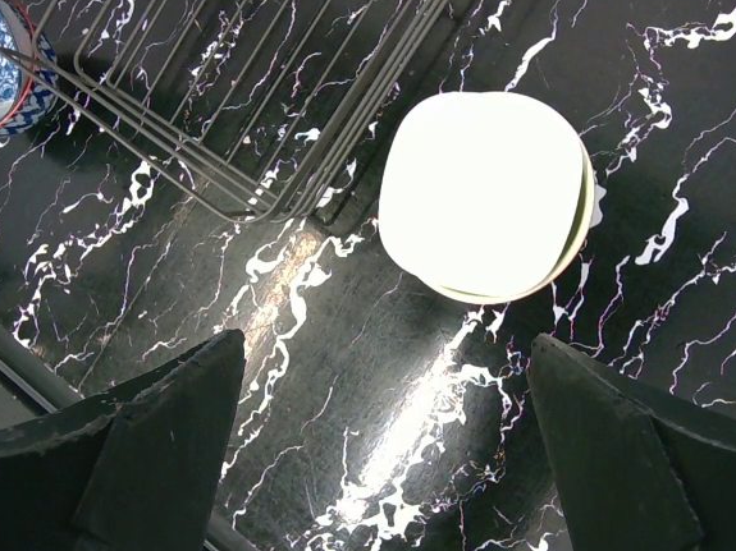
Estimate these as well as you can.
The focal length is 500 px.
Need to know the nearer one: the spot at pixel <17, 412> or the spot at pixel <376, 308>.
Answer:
the spot at pixel <376, 308>
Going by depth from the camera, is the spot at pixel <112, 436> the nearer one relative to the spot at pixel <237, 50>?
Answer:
yes
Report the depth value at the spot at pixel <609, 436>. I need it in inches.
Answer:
3.6 in
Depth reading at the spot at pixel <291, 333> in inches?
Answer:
15.1 in
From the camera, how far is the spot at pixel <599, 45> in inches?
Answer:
13.4 in
